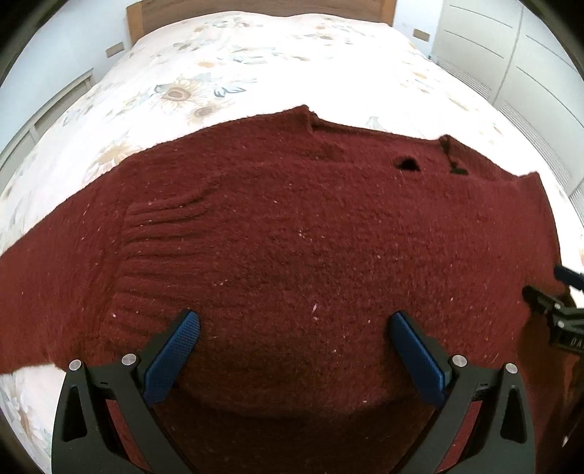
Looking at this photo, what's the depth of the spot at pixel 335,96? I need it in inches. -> Along the camera's viewing axis, the spot at pixel 335,96 is 10.3 inches out.
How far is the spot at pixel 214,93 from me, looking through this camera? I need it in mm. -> In camera coordinates, the spot at pixel 214,93 has a depth of 261 millimetres.
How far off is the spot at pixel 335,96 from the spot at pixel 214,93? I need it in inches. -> Between the spot at pixel 214,93 and the spot at pixel 335,96, the distance is 6.9 inches.
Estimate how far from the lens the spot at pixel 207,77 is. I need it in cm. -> The range from the camera to the spot at pixel 207,77 is 31.1 centimetres.
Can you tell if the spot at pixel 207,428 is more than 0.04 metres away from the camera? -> Yes
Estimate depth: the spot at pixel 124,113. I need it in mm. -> The distance from the camera to the spot at pixel 124,113 is 251 millimetres.
